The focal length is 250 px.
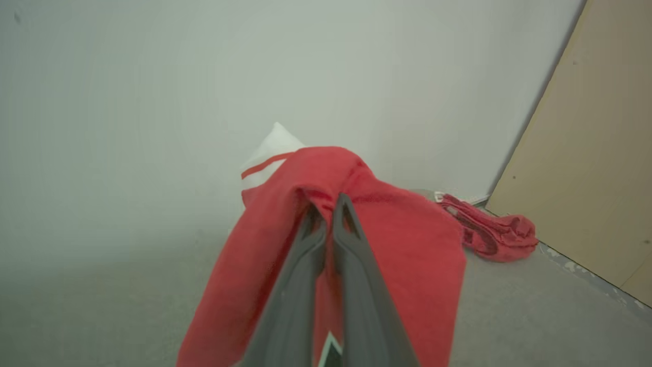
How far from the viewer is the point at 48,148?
11.23 inches

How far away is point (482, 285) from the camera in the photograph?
351 millimetres

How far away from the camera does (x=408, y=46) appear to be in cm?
52.2

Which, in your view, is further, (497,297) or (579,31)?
(579,31)

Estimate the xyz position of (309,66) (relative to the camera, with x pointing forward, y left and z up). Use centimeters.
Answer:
(42.3, 2.8, 20.1)

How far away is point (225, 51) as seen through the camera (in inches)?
13.56

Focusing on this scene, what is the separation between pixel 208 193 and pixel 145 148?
0.119m

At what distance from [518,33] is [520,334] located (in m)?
0.800

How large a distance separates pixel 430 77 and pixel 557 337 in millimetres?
546

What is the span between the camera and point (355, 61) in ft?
1.531

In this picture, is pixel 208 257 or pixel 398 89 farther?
pixel 398 89

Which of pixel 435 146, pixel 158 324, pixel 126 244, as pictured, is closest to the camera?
pixel 158 324

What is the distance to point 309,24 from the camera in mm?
391

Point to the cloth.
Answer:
(416,255)

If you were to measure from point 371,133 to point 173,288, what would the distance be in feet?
1.538

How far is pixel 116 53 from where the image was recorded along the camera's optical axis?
282 millimetres

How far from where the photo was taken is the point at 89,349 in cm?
19.2

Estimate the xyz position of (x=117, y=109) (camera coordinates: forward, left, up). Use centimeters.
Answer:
(30.8, 26.9, 9.5)
